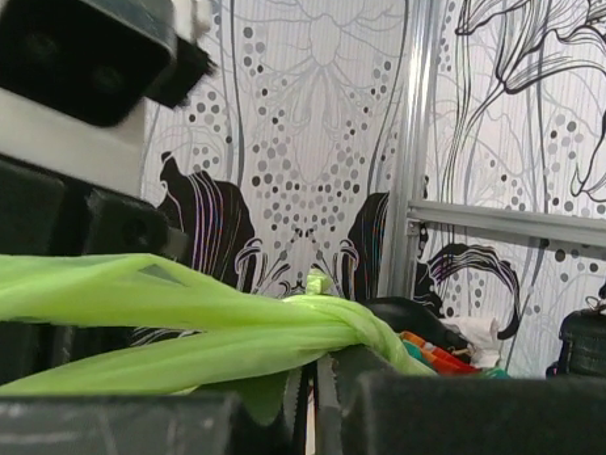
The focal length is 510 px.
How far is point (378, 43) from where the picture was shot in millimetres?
834

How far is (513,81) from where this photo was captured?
719mm

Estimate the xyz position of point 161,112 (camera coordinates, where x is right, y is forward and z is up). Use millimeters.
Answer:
(-186, 678, 152)

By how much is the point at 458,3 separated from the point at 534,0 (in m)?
0.143

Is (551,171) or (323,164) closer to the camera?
(551,171)

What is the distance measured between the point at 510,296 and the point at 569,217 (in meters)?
0.147

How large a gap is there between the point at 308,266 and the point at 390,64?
14.26 inches

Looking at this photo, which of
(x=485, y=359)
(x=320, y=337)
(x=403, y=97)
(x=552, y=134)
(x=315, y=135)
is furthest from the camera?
(x=403, y=97)

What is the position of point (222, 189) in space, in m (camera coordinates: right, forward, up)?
(-0.116, 0.739, 0.055)

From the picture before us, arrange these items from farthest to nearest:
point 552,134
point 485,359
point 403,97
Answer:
point 403,97 → point 485,359 → point 552,134

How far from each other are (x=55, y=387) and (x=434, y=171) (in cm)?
81.1

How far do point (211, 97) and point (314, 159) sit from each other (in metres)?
0.189

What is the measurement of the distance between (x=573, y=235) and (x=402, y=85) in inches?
15.44

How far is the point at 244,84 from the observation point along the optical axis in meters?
0.730

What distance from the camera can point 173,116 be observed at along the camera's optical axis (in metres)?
0.687

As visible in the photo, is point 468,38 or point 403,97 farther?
point 403,97

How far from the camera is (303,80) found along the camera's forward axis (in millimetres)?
777

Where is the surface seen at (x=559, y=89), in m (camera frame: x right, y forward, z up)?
(0.335, 0.661, 0.180)

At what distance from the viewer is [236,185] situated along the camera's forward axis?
749 millimetres

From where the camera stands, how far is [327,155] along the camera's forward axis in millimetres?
819

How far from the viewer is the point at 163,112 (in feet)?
2.229

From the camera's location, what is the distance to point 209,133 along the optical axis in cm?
71.6
